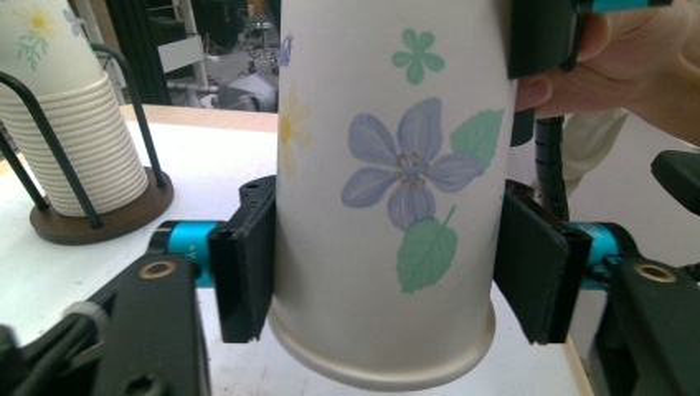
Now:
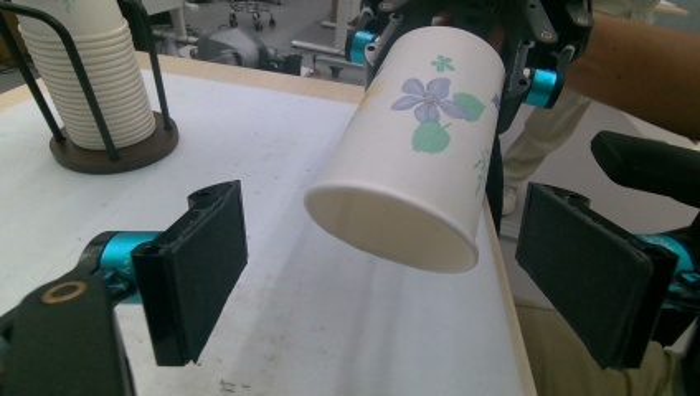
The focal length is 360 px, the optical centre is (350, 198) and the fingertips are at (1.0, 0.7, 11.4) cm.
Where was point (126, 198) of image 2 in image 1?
[105, 273]
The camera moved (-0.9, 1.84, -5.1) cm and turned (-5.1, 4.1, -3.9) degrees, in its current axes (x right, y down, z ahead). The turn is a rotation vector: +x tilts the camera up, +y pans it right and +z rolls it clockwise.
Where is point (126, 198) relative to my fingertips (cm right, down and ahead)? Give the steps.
In image 1: (105, 273)
Lens distortion: small
Corrected for the turn = (105, 273) rotated by (5.1, -4.1, 3.9) degrees = (65, 225)
Parallax in x = 65 − 126 = -61 px
Pixels from centre = 65 − 350 = -285 px
Depth = (focal length × move right − pixels from centre × move ahead) ÷ parallax = (360 × (-0.9) − (-285) × (-5.1)) ÷ (-61) = (-324 − 1453.5) ÷ (-61) = -1777.5 ÷ (-61) = 29.1 cm
Right of the camera ≈ -18.3 cm
Down from the camera ≈ 0.1 cm
From the fingertips = (right, down, depth) − fingertips = (-18.3, 0.1, 29.1) − (1.0, 0.7, 11.4) = (-19.3, -0.6, 17.7) cm
Is that point where the fingertips would close? no
